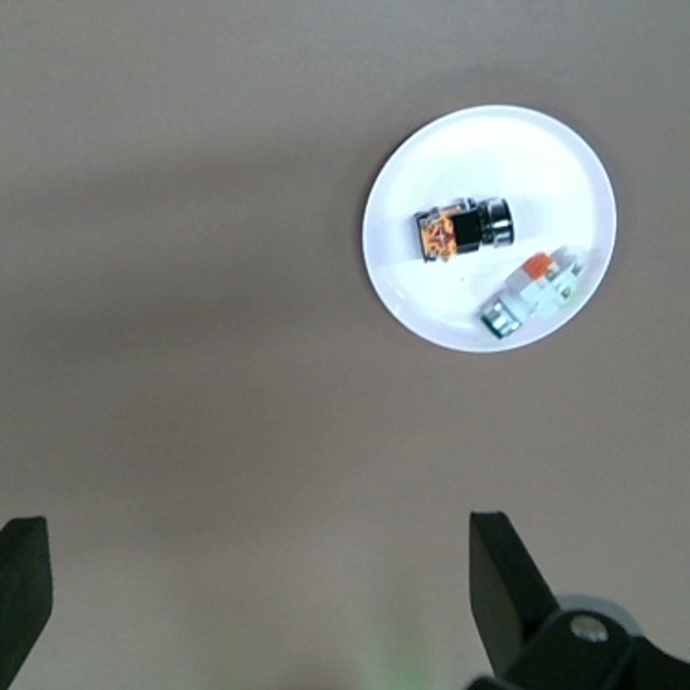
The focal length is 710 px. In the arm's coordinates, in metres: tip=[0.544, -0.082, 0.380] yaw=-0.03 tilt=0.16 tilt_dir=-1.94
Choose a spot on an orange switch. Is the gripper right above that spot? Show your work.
Orange switch: at (464, 229)
Going straight down, the gripper lands at: (313, 213)
Offset right in the picture: about 0.109 m
Offset up in the picture: about -0.007 m
Picture right, in the arm's axes = (cos(yaw), sin(yaw)) = (cos(-0.03), sin(-0.03)) = (1.000, -0.030)
Picture up, in the arm's axes = (-sin(yaw), cos(yaw)) = (0.030, 1.000)
Move = offset right * picture right + offset up * picture up = 0.109 * (1.000, -0.030) + (-0.007) * (0.030, 1.000) = (0.109, -0.010) m
Target = tip + move = (0.544, -0.082) + (0.109, -0.010) = (0.653, -0.092) m
Distance to move = sqrt(0.109^2 + (-0.010)^2) = 0.109 m
Lined up (within 0.02 m)? 0.109 >= 0.02, so no
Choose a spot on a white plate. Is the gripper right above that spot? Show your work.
White plate: at (486, 155)
Going straight down, the gripper lands at: (313, 213)
Offset right in the picture: about 0.127 m
Offset up in the picture: about 0.044 m
Picture right, in the arm's axes = (cos(yaw), sin(yaw)) = (cos(-0.03), sin(-0.03)) = (1.000, -0.030)
Picture up, in the arm's axes = (-sin(yaw), cos(yaw)) = (0.030, 1.000)
Move = offset right * picture right + offset up * picture up = 0.127 * (1.000, -0.030) + 0.044 * (0.030, 1.000) = (0.128, 0.040) m
Target = tip + move = (0.544, -0.082) + (0.128, 0.040) = (0.672, -0.042) m
Distance to move = sqrt(0.128^2 + 0.040^2) = 0.134 m
Lined up (within 0.02 m)? 0.134 >= 0.02, so no
